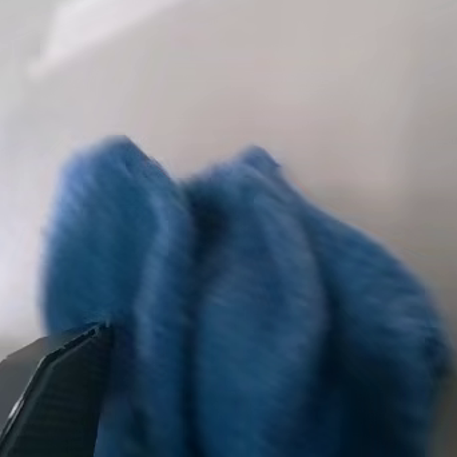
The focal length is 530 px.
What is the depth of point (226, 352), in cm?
8.8
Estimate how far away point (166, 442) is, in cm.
9.0
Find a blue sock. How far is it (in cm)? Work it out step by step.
Pixel: (241, 393)
Opposite edges: (118, 343), (448, 354)
Apparent size = sqrt((448 - 118)**2 + (354 - 343)**2) = 330 px
Real size ~ 5.8 cm
Distance = focal length * real size / apparent size = 530 * 5.8 / 330 = 9.3 cm
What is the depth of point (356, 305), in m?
0.087
